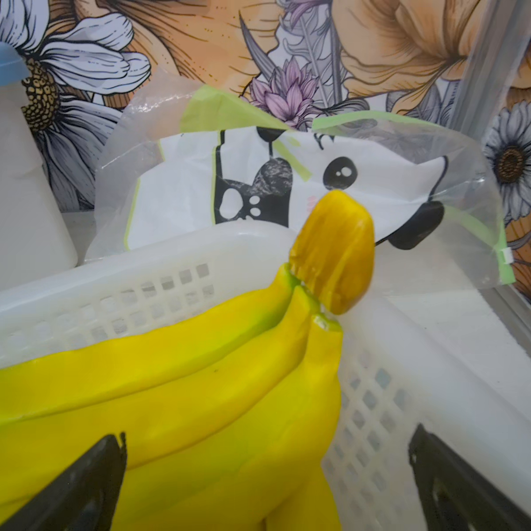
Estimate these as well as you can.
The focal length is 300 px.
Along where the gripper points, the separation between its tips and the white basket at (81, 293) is 7.9cm.
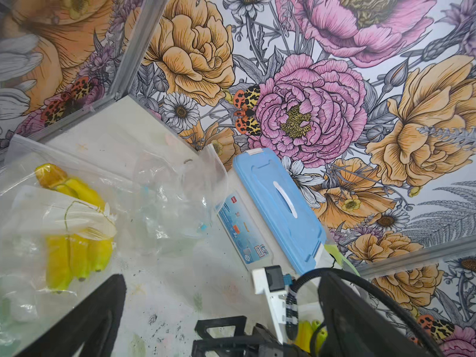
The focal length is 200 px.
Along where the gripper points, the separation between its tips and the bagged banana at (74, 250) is 15.7cm.
